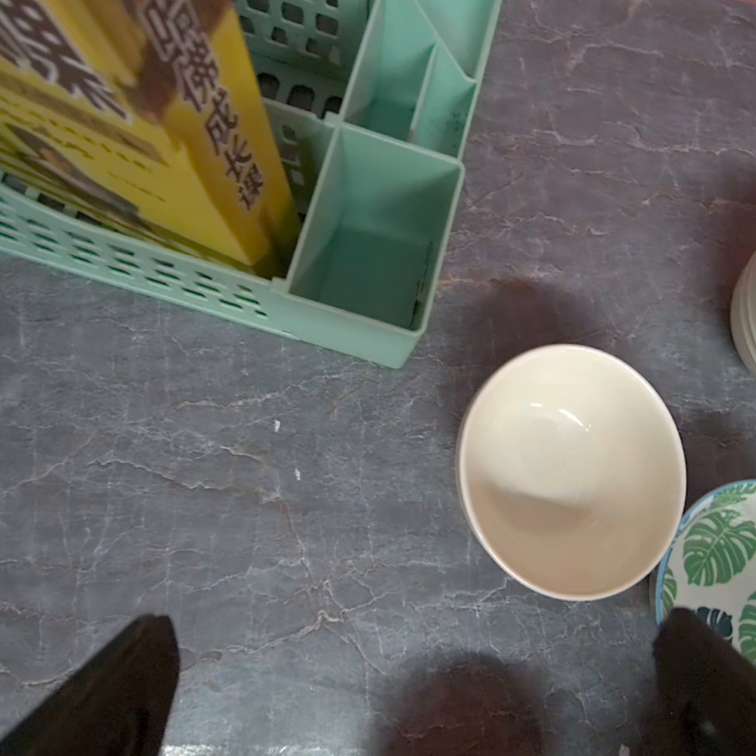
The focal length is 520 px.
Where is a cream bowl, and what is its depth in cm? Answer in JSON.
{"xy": [569, 466], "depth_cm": 30.4}
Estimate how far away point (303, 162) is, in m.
0.283
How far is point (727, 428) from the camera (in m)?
0.334
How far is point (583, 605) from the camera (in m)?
0.303
